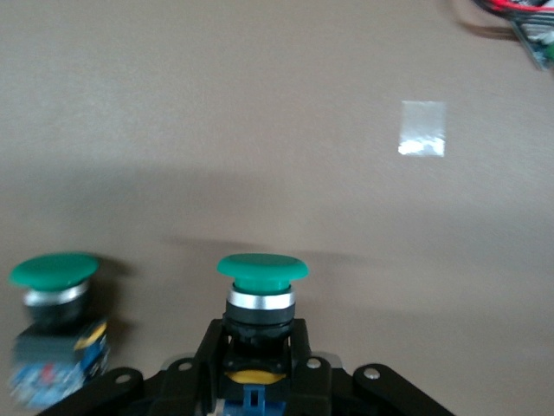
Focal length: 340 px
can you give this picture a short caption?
a robot's view of a plain beige surface with a small shiny square and green mushroom-shaped tops near the bottom.
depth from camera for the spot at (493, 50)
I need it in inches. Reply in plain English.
The depth of the spot at (493, 50) is 7.1 in.
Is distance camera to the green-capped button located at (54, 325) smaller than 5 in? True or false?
False.
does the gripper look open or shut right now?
it's hard to tell, since no clear pair of jaws is visible, just black parts along the bottom edge.
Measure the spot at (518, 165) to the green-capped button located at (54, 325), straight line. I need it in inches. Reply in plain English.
The Euclidean distance from the spot at (518, 165) to the green-capped button located at (54, 325) measures 10.7 in.
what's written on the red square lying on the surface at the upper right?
the small square there isn't red, it's clear or silvery and shiny, and no writing can be made out on it.
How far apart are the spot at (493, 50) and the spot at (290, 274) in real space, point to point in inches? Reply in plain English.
The spot at (493, 50) and the spot at (290, 274) are 6.4 in apart.
